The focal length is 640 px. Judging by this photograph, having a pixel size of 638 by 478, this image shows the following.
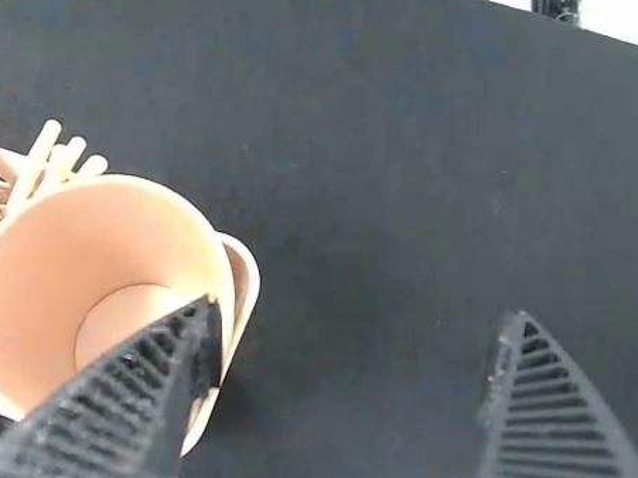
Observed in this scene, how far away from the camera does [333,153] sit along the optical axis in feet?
1.287

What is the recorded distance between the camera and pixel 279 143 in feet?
1.267

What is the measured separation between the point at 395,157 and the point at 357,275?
0.262 ft

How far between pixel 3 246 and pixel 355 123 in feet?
0.853

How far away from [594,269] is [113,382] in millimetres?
367

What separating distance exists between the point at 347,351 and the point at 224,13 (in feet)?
0.735

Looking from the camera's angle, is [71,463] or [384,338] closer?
[71,463]

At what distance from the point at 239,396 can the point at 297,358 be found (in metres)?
0.037

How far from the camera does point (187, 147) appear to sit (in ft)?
1.225

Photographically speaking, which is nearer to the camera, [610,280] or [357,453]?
[357,453]

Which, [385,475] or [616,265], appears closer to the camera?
[385,475]

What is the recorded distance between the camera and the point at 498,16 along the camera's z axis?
0.445 meters

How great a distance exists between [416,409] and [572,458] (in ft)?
0.903

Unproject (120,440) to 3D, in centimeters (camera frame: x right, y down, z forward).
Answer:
(-2.8, 2.9, 9.1)

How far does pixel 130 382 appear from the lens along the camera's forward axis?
0.102 meters

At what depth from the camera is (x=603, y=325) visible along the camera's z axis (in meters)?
0.399

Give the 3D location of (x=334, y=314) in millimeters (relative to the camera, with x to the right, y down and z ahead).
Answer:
(9, 42, 366)

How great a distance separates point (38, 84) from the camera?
36.4cm

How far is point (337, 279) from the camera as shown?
1.218ft

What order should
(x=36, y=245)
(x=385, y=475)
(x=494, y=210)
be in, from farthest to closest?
(x=494, y=210), (x=385, y=475), (x=36, y=245)

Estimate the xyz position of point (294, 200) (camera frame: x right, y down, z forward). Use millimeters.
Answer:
(-14, -23, 379)

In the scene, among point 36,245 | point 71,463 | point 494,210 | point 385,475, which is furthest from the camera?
point 494,210

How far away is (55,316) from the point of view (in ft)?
0.717
